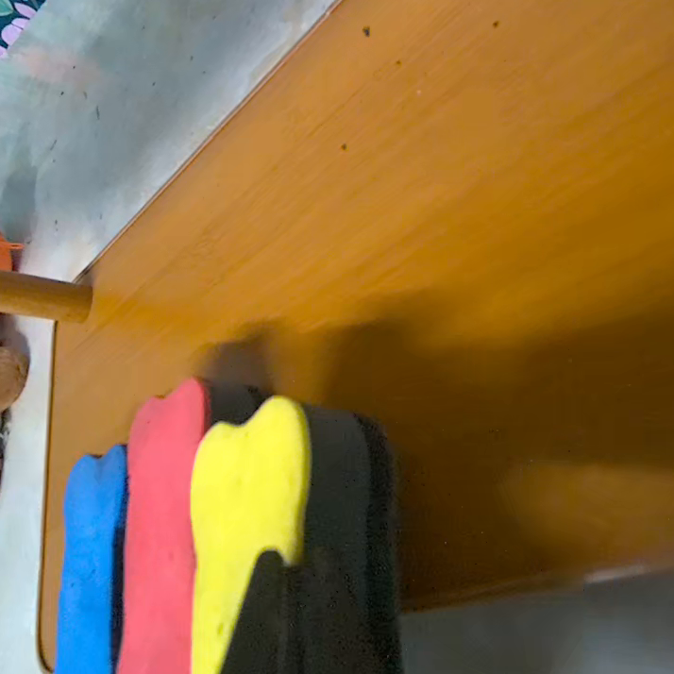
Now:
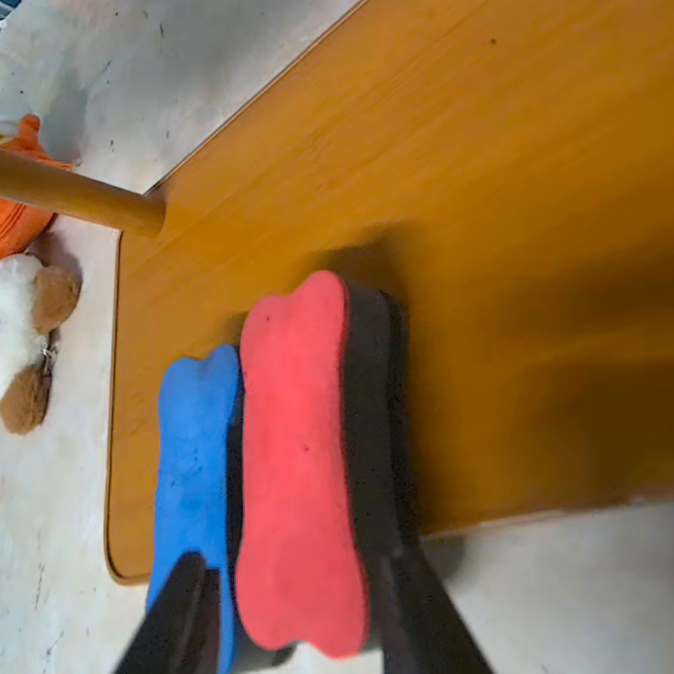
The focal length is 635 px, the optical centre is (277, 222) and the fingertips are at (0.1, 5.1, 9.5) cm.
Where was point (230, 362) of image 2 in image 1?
[120, 463]
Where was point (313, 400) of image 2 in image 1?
[177, 508]
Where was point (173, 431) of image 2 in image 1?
[75, 531]
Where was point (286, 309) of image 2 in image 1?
[161, 413]
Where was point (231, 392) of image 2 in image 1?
[119, 494]
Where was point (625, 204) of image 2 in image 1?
[440, 314]
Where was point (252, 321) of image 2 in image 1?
[137, 424]
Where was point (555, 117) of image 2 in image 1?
[389, 224]
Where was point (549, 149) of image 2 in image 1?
[384, 256]
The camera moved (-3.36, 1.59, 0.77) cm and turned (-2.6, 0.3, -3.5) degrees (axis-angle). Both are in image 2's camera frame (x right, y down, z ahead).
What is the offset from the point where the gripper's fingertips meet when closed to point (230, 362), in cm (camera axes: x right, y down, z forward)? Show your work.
In image 1: (120, 463)
Lens distortion: small
Without the rotation = (120, 463) rotated by (2.6, -0.3, 3.5) degrees = (106, 421)
Disparity in x = 106 − 230 = -124 px
Pixels from centre = 106 − 277 = -171 px
Depth = (focal length × move right − pixels from centre × move ahead) ÷ disparity = (635 × (-3.36) − (-171) × 0.77) ÷ (-124) = (-2133.6 − (-131.67)) ÷ (-124) = -2001.93 ÷ (-124) = 16.1 cm
Right of the camera ≈ -1.2 cm
Down from the camera ≈ 3.3 cm
From the fingertips = (right, down, depth) − fingertips = (-1.2, 3.3, 16.1) − (0.1, 5.1, 9.5) = (-1.3, -1.8, 6.6) cm
Between the fingers? no
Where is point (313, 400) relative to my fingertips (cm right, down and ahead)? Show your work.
In image 1: (177, 508)
Lens distortion: small
Without the rotation = (177, 508) rotated by (2.6, -0.3, 3.5) degrees = (159, 468)
Disparity in x = 159 − 313 = -154 px
Pixels from centre = 159 − 277 = -118 px
Depth = (focal length × move right − pixels from centre × move ahead) ÷ disparity = (635 × (-3.36) − (-118) × 0.77) ÷ (-154) = (-2133.6 − (-90.86)) ÷ (-154) = -2042.74 ÷ (-154) = 13.3 cm
Right of the camera ≈ 0.8 cm
Down from the camera ≈ 3.5 cm
From the fingertips = (right, down, depth) − fingertips = (0.8, 3.5, 13.3) − (0.1, 5.1, 9.5) = (0.7, -1.6, 3.8) cm
Between the fingers? no
